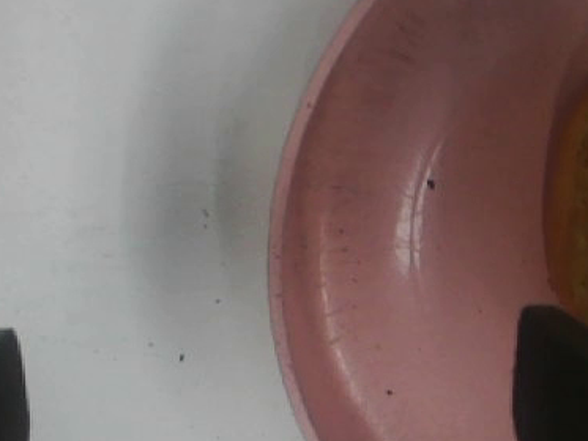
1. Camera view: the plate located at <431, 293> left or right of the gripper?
I'd say right.
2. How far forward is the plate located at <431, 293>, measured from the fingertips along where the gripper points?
About 7.9 centimeters along the axis.
